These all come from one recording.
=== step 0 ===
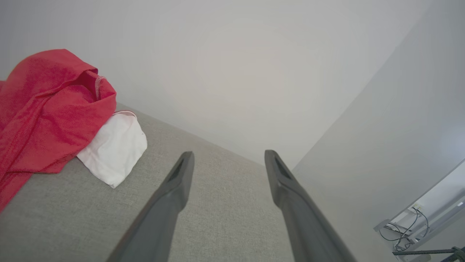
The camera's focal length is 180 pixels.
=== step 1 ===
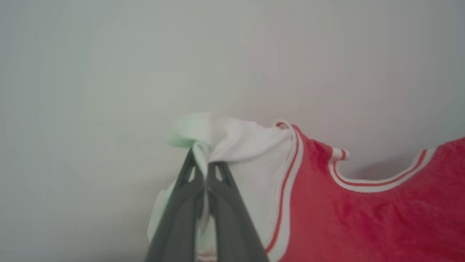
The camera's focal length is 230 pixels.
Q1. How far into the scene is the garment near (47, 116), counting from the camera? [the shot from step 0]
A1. 219 mm

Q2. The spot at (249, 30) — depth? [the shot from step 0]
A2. 540 mm

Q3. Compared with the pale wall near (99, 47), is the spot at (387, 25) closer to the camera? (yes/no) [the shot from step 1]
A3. No

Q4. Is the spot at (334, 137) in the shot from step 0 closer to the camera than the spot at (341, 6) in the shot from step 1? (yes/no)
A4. No

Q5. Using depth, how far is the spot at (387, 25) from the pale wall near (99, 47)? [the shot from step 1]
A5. 237 mm

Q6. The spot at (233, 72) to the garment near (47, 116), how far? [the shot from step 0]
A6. 489 mm

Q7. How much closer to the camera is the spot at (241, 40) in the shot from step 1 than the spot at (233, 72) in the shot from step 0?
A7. 419 mm

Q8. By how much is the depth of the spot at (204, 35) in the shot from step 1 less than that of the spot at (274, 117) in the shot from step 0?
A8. 521 mm

